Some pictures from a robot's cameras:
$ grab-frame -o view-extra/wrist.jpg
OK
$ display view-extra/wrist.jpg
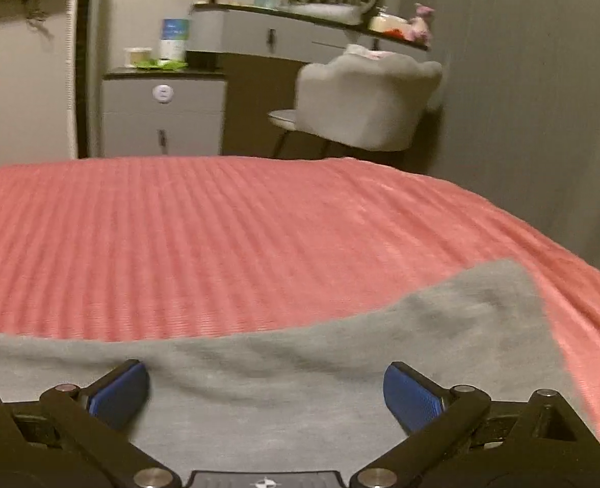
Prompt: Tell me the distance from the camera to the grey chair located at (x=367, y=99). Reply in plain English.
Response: Close to 46.2 inches.

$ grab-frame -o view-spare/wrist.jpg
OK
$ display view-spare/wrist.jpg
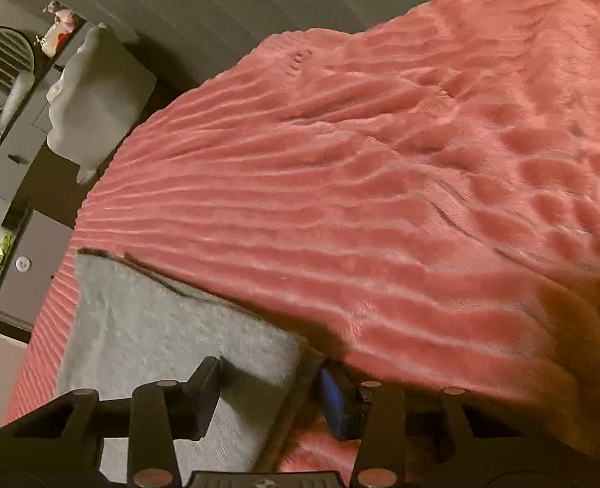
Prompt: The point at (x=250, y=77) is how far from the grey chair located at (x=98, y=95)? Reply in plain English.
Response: Approximately 43.7 inches.

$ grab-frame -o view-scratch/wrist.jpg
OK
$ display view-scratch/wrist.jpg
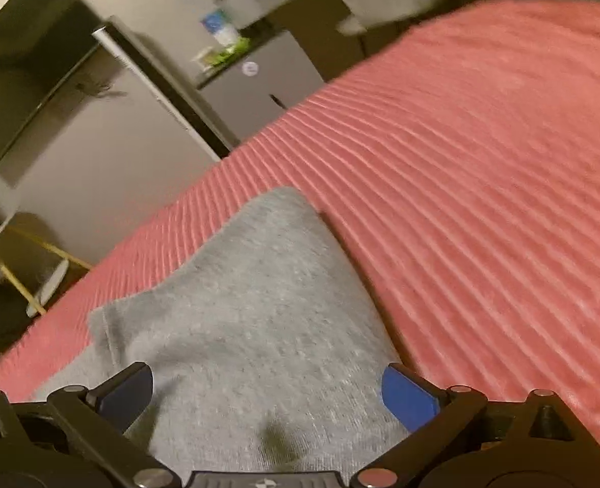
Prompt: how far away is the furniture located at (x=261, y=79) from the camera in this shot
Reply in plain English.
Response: I'd estimate 56.6 inches.

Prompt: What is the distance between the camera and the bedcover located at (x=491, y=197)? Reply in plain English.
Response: The bedcover located at (x=491, y=197) sits about 10.2 inches away.

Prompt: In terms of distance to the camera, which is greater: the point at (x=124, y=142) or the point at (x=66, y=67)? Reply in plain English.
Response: The point at (x=124, y=142) sits farther back.

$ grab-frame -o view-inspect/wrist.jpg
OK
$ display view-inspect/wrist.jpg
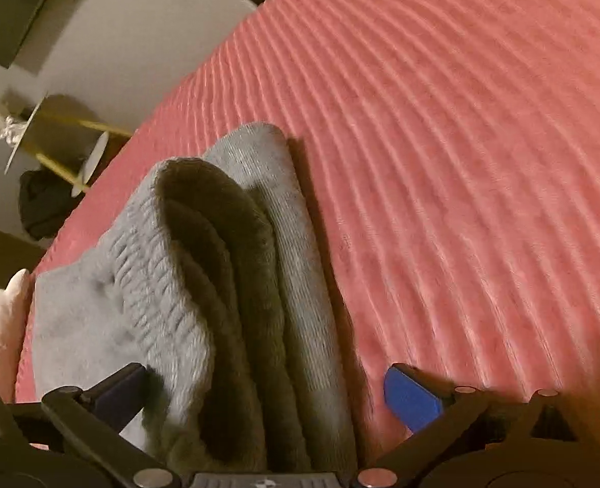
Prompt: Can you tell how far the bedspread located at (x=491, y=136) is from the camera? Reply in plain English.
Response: It's about 6.4 inches away.

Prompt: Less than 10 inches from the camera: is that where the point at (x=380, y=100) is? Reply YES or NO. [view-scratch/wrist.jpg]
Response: NO.

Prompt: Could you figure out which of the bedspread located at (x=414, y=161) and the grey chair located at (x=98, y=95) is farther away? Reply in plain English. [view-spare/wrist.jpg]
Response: The more distant is the grey chair.

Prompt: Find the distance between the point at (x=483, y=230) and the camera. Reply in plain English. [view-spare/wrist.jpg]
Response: The camera is 5.3 inches from the point at (x=483, y=230).

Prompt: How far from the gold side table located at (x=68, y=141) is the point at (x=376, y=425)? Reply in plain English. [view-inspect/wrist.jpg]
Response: Somewhere around 97.6 inches.

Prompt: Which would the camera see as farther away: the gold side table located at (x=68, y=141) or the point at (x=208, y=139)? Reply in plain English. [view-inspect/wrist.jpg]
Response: The gold side table located at (x=68, y=141) is farther.

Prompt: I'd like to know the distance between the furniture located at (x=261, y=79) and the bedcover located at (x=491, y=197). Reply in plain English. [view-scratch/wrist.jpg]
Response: Looks like 53.8 inches.

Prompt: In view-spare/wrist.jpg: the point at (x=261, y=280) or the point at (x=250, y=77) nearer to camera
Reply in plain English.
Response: The point at (x=261, y=280) is in front.

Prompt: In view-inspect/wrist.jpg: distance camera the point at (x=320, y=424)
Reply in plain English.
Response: About 5.1 inches.

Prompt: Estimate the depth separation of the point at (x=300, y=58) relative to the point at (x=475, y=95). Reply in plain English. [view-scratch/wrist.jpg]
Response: Depth difference is 42.2 inches.

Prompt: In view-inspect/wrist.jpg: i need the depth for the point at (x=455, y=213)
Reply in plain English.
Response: Somewhere near 6.3 inches.

